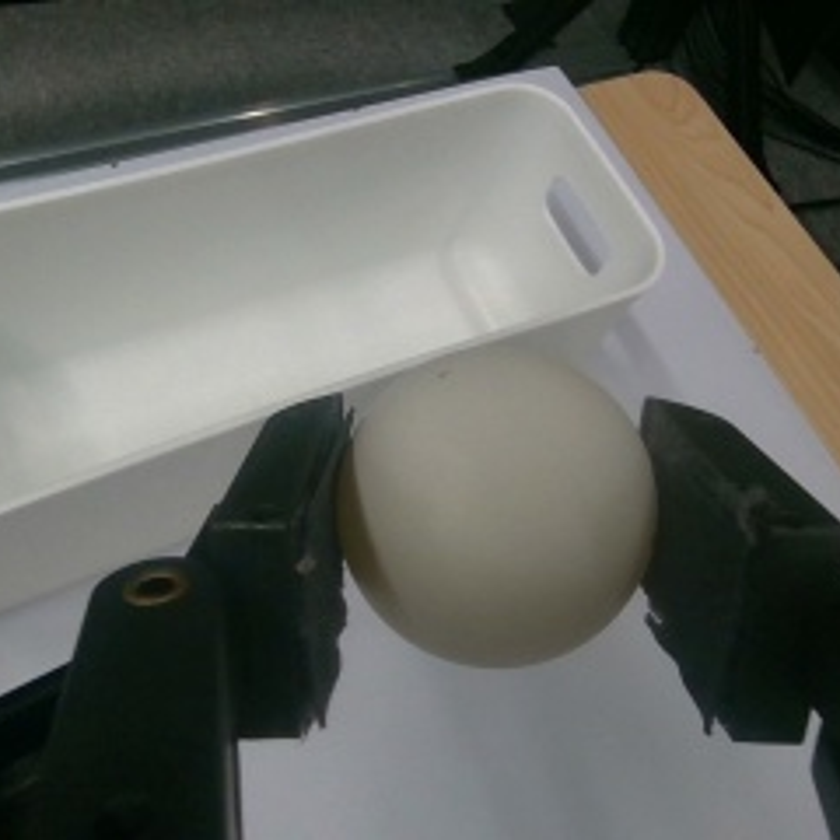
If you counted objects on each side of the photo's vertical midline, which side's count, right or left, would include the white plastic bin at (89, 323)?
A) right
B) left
B
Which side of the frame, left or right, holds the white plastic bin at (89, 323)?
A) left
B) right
A
